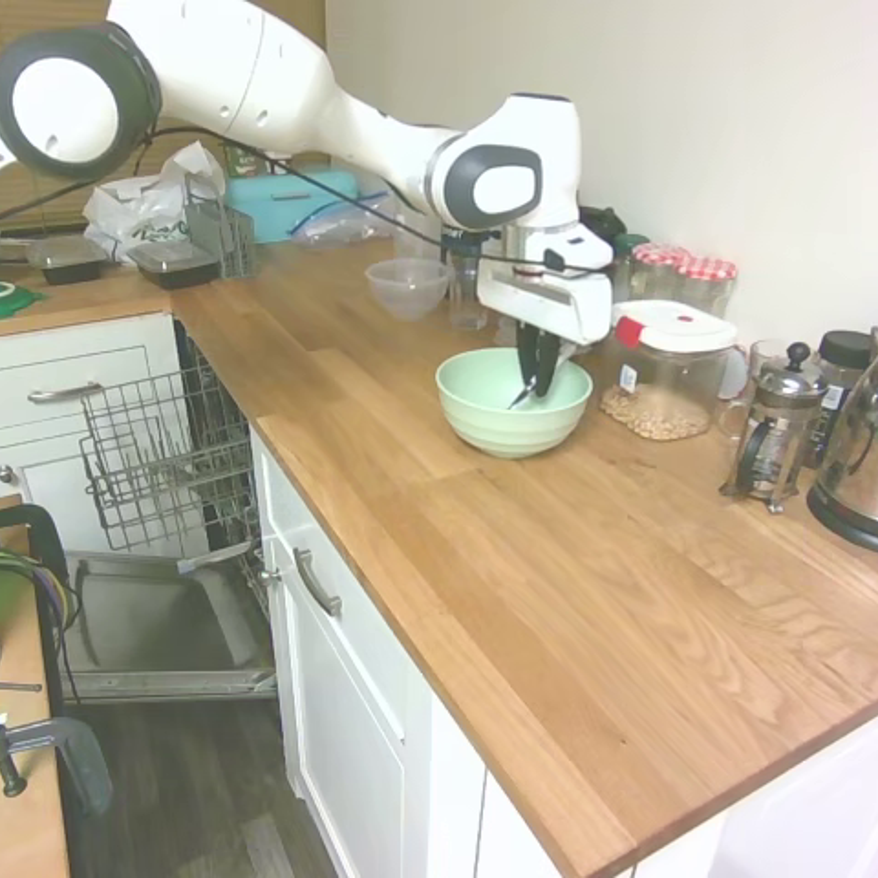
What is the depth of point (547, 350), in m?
0.865
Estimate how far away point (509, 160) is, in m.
0.707
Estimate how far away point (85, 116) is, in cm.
50.7
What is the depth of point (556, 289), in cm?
80.4
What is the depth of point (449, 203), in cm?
72.4
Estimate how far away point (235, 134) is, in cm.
63.2
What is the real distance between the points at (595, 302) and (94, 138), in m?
0.511
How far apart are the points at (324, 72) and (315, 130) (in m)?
0.049
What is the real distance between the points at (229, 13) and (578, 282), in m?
0.419
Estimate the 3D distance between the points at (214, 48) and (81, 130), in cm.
13.6
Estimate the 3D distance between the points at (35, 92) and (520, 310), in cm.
55.6
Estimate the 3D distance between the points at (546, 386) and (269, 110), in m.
0.471
